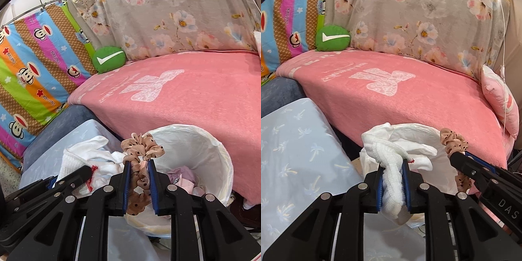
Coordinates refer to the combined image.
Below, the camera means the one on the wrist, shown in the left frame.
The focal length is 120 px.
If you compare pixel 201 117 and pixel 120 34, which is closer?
pixel 201 117

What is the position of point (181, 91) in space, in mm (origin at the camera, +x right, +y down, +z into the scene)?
(162, -127, 362)

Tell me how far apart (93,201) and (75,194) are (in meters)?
0.079

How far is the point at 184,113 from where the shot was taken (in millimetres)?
285

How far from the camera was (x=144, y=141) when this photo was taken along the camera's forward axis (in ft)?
0.432

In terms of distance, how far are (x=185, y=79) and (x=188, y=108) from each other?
0.189m

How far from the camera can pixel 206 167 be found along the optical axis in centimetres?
28.2

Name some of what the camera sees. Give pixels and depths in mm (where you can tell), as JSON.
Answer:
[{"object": "green cushion", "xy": [108, 59], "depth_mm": 1096}, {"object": "cloth", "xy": [85, 152], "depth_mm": 160}, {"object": "white-lined trash bin", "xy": [223, 161], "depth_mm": 181}, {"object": "pink blanket", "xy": [207, 104], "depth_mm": 270}, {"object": "striped monkey-print cover", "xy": [27, 76]}, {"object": "tan dotted scrunchie", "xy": [143, 148], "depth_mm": 124}]

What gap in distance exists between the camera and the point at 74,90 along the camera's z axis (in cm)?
109.7

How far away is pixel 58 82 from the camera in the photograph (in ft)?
3.135

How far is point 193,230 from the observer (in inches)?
1.53

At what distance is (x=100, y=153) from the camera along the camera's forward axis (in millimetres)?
161

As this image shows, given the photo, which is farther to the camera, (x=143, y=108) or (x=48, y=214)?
(x=143, y=108)

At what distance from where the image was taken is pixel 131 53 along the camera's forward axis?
1.039 m

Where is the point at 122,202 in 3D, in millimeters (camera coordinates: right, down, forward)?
(-6, 44, 67)

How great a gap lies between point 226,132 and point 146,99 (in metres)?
0.272

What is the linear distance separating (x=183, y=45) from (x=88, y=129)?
0.834m

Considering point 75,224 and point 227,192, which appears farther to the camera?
point 227,192
